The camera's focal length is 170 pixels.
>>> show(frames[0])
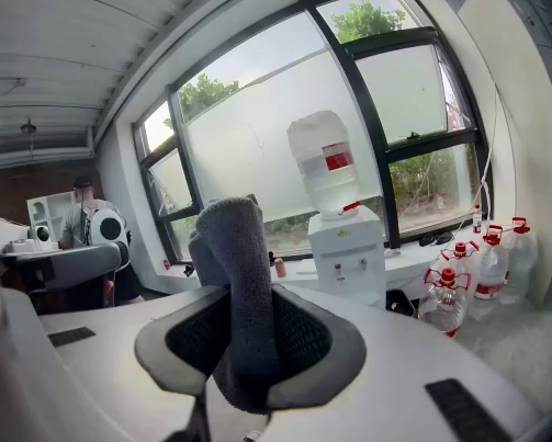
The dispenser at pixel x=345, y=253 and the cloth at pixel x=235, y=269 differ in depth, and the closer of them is the cloth.
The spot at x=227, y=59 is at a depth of 115 cm.
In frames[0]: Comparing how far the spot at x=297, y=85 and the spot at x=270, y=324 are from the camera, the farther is the spot at x=297, y=85.
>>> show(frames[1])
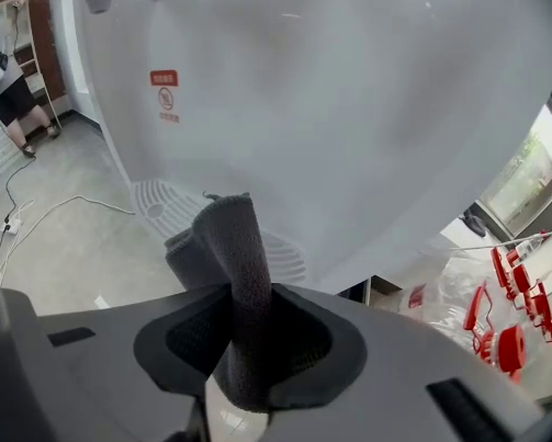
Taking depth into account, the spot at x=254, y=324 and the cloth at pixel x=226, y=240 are 6 cm apart.
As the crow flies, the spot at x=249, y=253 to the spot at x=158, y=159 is 15 cm.
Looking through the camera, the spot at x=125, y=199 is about 63 cm away.
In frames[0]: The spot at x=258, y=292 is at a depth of 10 cm.
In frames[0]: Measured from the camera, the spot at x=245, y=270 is 10 cm away.
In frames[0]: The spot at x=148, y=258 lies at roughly 192 cm from the camera.
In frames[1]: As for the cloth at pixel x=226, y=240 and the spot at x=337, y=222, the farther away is the spot at x=337, y=222.
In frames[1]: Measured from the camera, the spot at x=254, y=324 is 10 cm away.
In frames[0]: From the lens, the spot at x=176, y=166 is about 177 cm away.
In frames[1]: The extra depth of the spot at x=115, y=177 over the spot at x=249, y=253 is 59 cm.
